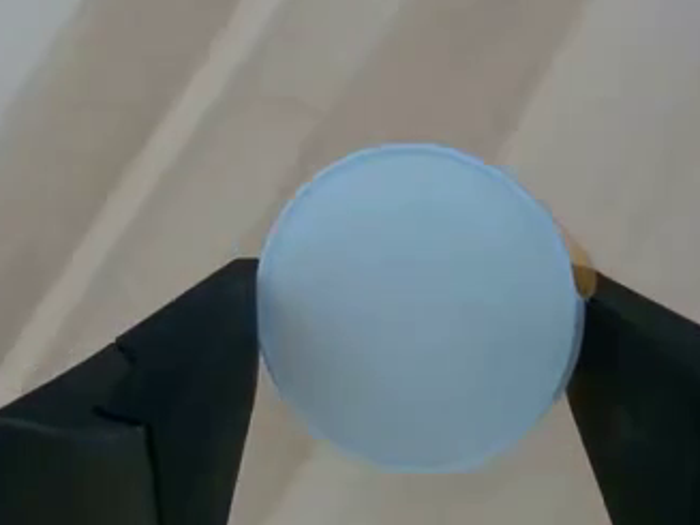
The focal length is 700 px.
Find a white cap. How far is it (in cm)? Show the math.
Location: (420, 305)
Endpoints: (420, 144), (420, 470)
Size in the image = 470 - 144 = 326 px
Actual size ≈ 4.4 cm
Depth = focal length * actual size / size in the image = 700 * 4.4 / 326 = 9.4 cm
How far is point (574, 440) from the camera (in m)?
0.190
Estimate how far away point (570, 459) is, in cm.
18.9
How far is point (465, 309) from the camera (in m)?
0.092
